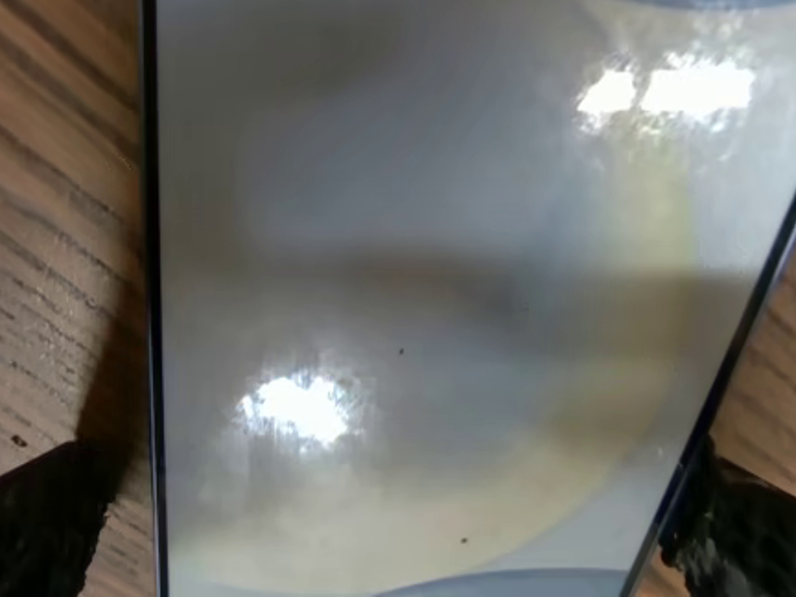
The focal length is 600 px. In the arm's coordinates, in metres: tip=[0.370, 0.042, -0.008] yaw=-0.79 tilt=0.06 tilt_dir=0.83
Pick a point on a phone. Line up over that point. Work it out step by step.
Phone: pixel (492, 129)
Where the gripper would land: (388, 477)
Offset right in the image ≈ 0.012 m
Offset up in the image ≈ 0.055 m
Image right, in the arm's axes = (cos(yaw), sin(yaw)) = (cos(-0.79), sin(-0.79)) = (0.704, -0.710)
Image up, in the arm's axes = (-sin(yaw), cos(yaw)) = (0.710, 0.704)
Move = offset right * image right + offset up * image up = 0.012 * (0.704, -0.710) + 0.055 * (0.710, 0.704) = (0.047, 0.030) m
Goal = tip + move = (0.370, 0.042) + (0.047, 0.030) = (0.417, 0.072) m
Length of the move = sqrt(0.047^2 + 0.030^2) = 0.056 m
Lined up before moving (within 0.02 m)? 0.056 >= 0.02, so no
